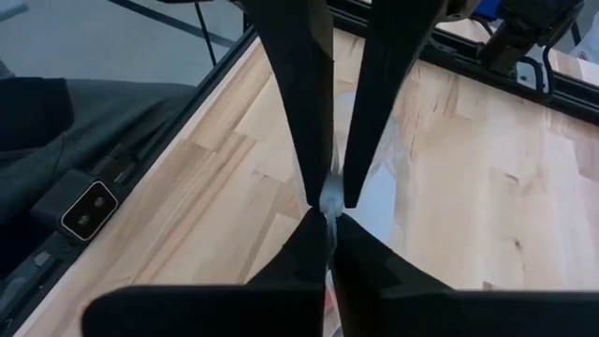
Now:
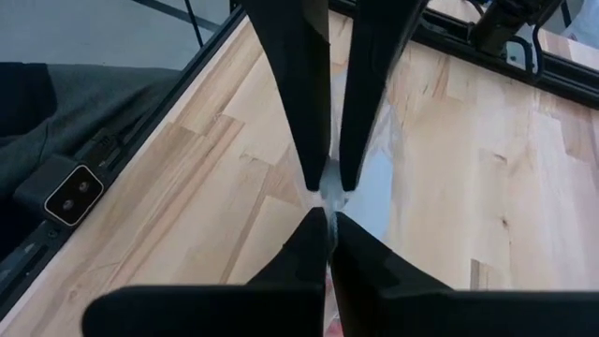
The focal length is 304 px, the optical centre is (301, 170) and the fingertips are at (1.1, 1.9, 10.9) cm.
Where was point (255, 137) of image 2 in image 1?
[266, 154]
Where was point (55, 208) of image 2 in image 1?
[71, 223]
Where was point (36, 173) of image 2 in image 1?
[54, 188]
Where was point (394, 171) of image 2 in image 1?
[397, 188]
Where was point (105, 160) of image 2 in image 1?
[119, 176]
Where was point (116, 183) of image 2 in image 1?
[129, 198]
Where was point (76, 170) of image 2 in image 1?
[92, 186]
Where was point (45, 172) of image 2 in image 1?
[63, 188]
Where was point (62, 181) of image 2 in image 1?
[79, 196]
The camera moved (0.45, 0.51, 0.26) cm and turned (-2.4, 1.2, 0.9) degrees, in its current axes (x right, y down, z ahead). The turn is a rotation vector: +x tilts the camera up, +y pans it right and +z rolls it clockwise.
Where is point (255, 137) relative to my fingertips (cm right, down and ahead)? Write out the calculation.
In image 1: (266, 154)
Lens distortion: small
With the camera's turn undone = (266, 154) rotated by (2.4, -1.2, -0.9) degrees = (259, 142)
Parallax in y = 142 - 137 = 5 px, too small to triangulate
Estimated depth ≈ 34.3 cm
Right of the camera = (x - centre x) · depth / focal length = (255 - 301) · 34.3 / 304 = -5.2 cm
Down from the camera = (y - centre y) · depth / focal length = (137 - 170) · 34.3 / 304 = -3.7 cm
Offset = (right, down, depth) - fingertips = (-5.2, -3.7, 34.3) - (1.1, 1.9, 10.9) = (-6.3, -5.6, 23.4) cm
Would closing now pinch that exact spot? no
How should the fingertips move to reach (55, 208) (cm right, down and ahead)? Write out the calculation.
In image 1: (71, 223)
Lens distortion: small
With the camera's turn undone = (71, 223) rotated by (2.4, -1.2, -0.9) degrees = (63, 214)
Parallax in x = 63 - 55 = 8 px, too small to triangulate
Estimated depth ≈ 23.1 cm
Right of the camera ≈ -19.0 cm
Down from the camera ≈ 2.9 cm
Offset = (right, down, depth) - fingertips = (-19.0, 2.9, 23.1) - (1.1, 1.9, 10.9) = (-20.1, 1.0, 12.2) cm
Would closing now pinch that exact spot? no
